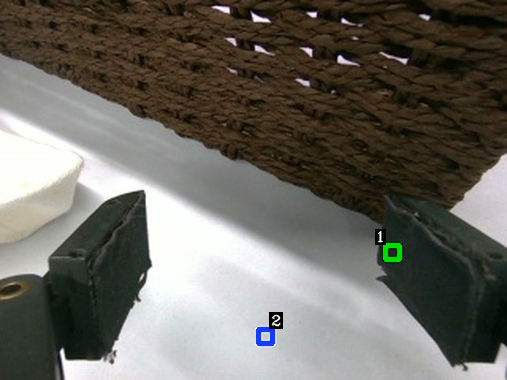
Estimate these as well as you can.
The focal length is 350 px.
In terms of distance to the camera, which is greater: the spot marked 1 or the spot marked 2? The spot marked 2, by depth.
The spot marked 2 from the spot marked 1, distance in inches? Looks like 2.0 inches.
